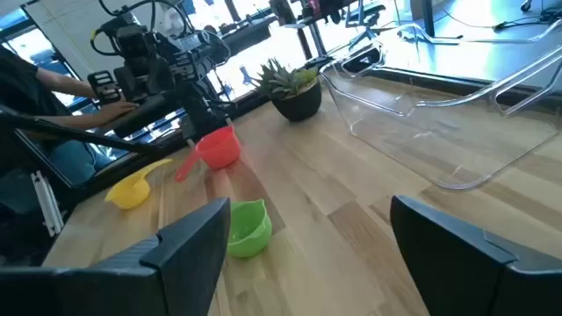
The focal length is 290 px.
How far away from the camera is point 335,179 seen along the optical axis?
377mm

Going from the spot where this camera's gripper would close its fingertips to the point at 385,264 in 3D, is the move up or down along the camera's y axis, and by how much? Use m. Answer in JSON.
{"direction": "down", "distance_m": 0.076}

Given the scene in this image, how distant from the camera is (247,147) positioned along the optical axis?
56.4 cm

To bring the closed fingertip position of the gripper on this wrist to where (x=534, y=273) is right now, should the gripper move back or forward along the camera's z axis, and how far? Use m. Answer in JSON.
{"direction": "back", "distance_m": 0.055}

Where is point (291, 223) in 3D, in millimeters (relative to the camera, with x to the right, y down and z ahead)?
(7, 77, 341)

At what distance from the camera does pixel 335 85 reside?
63.4cm

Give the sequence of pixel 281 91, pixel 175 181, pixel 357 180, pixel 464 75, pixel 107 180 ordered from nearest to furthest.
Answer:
pixel 357 180
pixel 464 75
pixel 281 91
pixel 175 181
pixel 107 180

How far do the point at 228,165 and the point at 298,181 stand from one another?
18.0cm

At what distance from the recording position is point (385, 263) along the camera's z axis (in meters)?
0.253

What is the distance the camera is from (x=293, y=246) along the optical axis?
0.311m

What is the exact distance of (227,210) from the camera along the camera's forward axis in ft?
0.338

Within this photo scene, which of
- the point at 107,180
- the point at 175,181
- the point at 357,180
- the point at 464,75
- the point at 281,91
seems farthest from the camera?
the point at 107,180

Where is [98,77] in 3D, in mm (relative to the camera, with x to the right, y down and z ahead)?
(-333, -144, 503)

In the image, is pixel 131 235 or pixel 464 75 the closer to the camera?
pixel 464 75

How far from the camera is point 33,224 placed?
2.170ft

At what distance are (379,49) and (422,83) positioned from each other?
236 mm

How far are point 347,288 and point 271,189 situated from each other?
0.197 metres

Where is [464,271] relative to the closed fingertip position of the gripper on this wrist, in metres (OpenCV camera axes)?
(0.033, 0.009, -0.041)

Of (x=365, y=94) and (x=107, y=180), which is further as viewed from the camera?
(x=107, y=180)

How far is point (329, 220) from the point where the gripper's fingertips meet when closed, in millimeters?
221

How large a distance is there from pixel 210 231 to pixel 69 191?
76.0cm

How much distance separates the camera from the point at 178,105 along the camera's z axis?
26.81 inches

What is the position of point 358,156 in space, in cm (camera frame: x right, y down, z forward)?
(10.1, -0.3, 39.8)

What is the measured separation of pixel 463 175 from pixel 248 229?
9.85 inches

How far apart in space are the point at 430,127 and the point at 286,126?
27.2 centimetres

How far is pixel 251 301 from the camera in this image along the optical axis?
0.274 m

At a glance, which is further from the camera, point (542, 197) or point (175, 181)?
point (175, 181)
